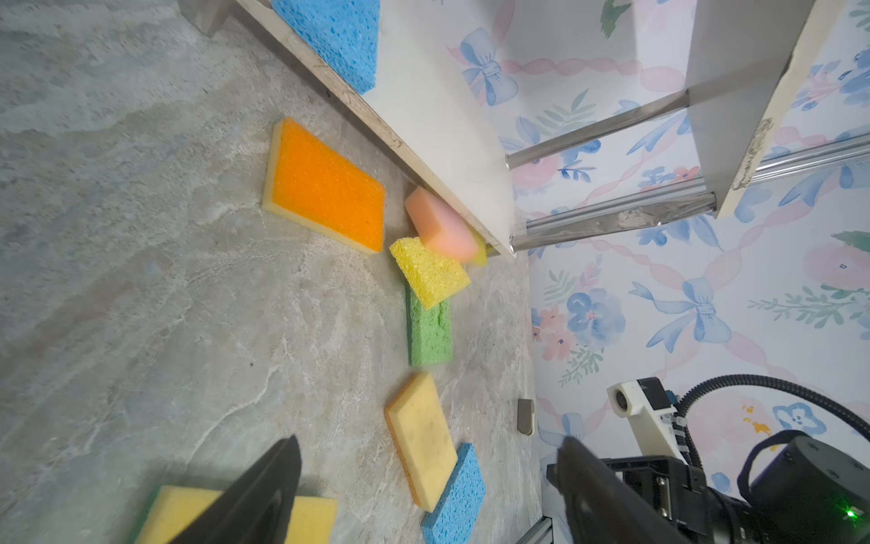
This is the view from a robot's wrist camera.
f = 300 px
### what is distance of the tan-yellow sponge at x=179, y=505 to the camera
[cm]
about 15.2 cm

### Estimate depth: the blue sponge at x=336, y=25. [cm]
about 21.0 cm

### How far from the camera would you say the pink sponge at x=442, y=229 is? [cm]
about 35.4 cm

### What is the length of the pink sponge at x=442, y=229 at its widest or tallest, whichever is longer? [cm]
about 11.5 cm

